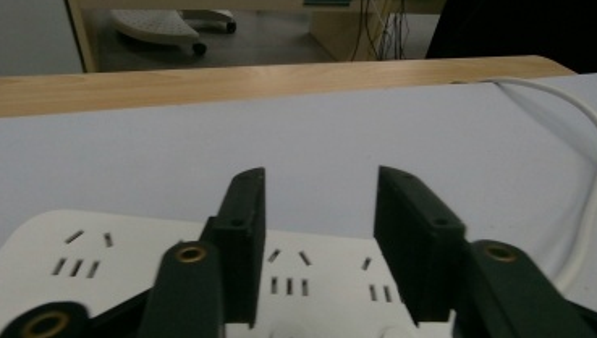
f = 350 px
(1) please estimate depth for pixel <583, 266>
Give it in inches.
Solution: Estimated at 8.8 in.
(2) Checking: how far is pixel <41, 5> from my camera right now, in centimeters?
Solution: About 103.4 cm from the camera.
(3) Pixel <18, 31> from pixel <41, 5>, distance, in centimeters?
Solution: approx 11.3 cm
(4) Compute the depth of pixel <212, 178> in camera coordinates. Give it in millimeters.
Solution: 225 mm, roughly.
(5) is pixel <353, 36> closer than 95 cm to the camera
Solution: No.
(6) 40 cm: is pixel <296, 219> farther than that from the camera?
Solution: No.
